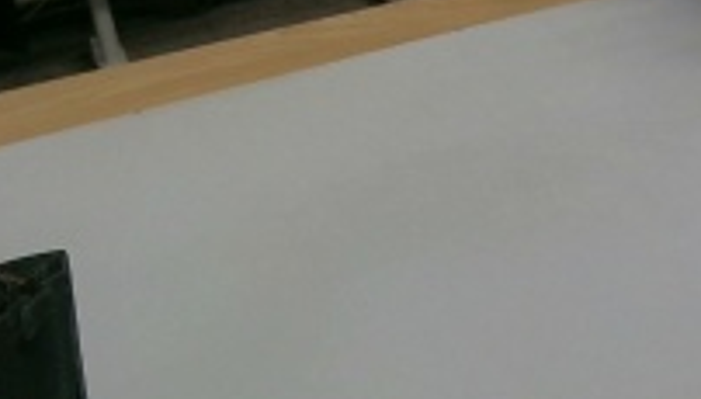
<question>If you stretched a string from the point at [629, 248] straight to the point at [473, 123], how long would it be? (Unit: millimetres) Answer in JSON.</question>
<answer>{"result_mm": 112}</answer>
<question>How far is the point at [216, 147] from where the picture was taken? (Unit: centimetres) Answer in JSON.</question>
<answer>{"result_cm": 37.0}</answer>
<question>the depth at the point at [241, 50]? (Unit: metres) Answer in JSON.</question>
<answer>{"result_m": 0.499}</answer>
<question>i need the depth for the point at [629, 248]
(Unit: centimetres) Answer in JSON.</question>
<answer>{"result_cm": 30.5}</answer>
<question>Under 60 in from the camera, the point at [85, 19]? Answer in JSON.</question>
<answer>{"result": false}</answer>
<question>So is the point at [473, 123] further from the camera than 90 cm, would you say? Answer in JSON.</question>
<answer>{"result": false}</answer>
